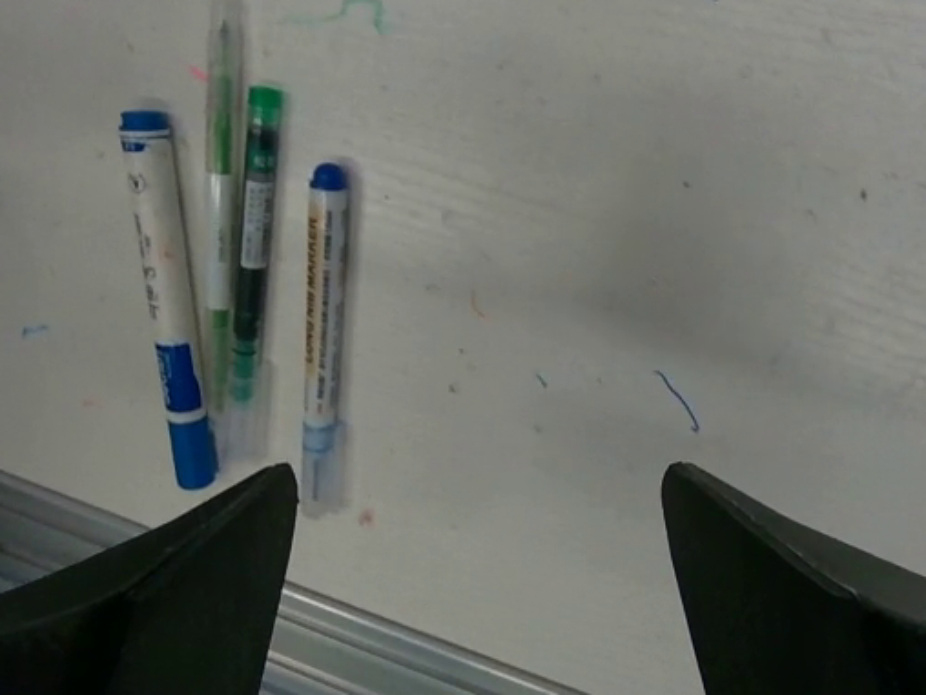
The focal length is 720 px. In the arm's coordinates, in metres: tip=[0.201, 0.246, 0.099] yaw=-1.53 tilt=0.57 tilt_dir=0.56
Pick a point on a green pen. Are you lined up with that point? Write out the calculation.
Green pen: pixel (225, 37)
Going straight down, the gripper lands at: (565, 323)
Error right in the picture ≈ -0.110 m
Error up in the picture ≈ 0.085 m
Picture right, in the arm's axes = (cos(yaw), sin(yaw)) = (cos(-1.53), sin(-1.53)) = (0.041, -0.999)
Picture up, in the arm's axes = (-sin(yaw), cos(yaw)) = (0.999, 0.041)
Move = error right × picture right + error up × picture up = -0.110 × (0.041, -0.999) + 0.085 × (0.999, 0.041) = (0.080, 0.113) m
Target = tip + move = (0.201, 0.246) + (0.080, 0.113) = (0.281, 0.359) m
Length of the move = √(0.080² + 0.113²) = 0.138 m
Lined up (within 0.02 m)? 0.138 ≥ 0.02, so no
